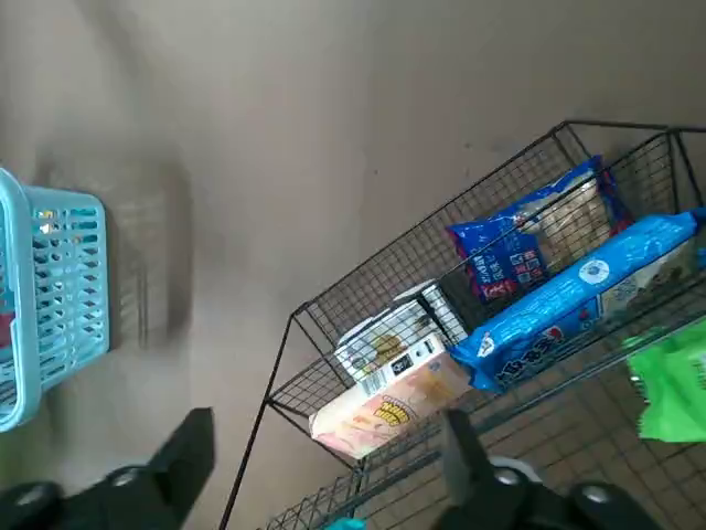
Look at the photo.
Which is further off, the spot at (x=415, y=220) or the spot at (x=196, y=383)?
Farther: the spot at (x=196, y=383)

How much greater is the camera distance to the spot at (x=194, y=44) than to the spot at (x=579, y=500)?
495 millimetres farther.

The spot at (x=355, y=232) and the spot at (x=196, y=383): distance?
Just about 350 millimetres.

